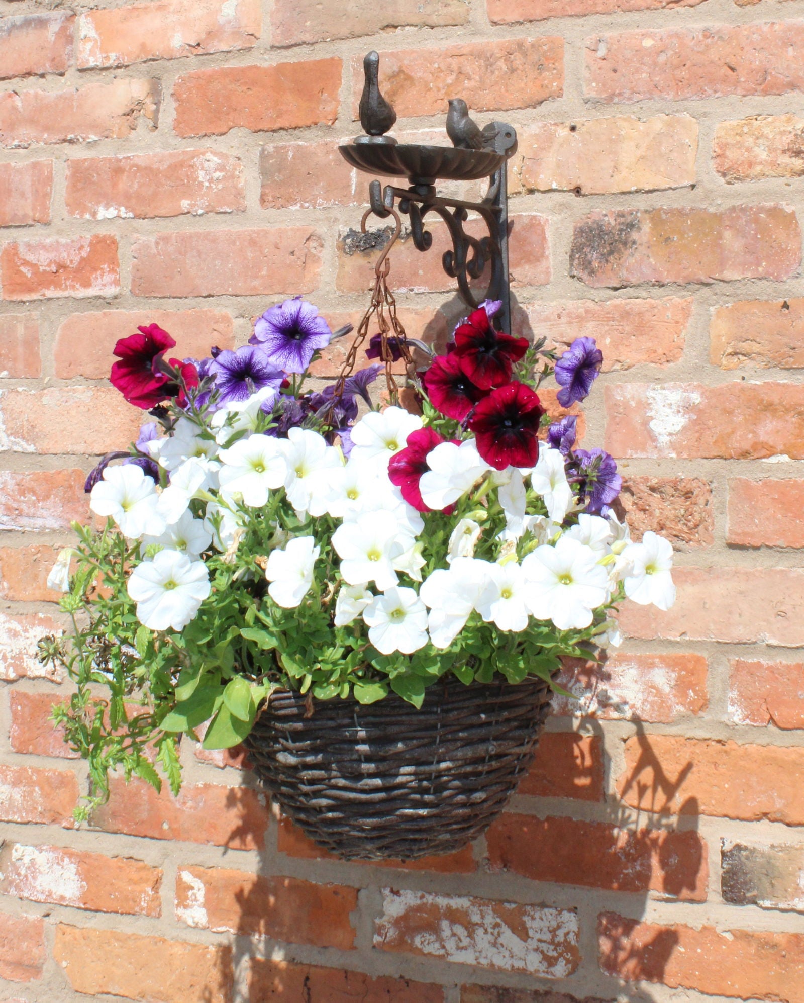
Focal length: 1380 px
closer: the hanging basket near (x=399, y=763) or the red brick near (x=686, y=245) = The hanging basket
closer: the dark red petunia near (x=508, y=426) or pixel (x=787, y=437) = The dark red petunia near (x=508, y=426)
closer: pixel (x=4, y=56) or the white petunia flower near (x=566, y=583) = The white petunia flower near (x=566, y=583)
the small cast iron bird near (x=374, y=100) distance from viewpoint = 1.27 m
depth of pixel (x=394, y=517) = 1.15 m
